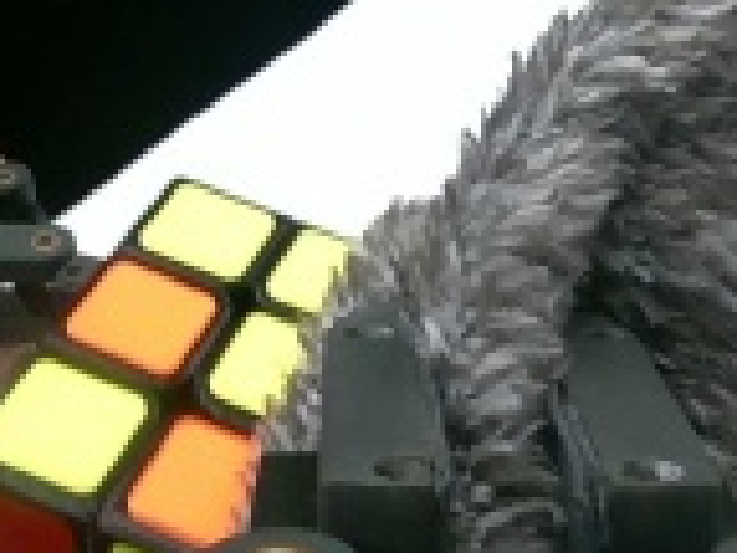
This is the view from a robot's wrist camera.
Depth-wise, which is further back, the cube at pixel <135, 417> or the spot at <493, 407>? the cube at pixel <135, 417>
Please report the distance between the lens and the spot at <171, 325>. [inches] approximately 6.8 inches
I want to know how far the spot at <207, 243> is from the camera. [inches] approximately 7.4 inches
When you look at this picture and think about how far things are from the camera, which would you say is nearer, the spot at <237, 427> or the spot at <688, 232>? the spot at <688, 232>
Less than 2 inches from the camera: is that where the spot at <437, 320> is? no
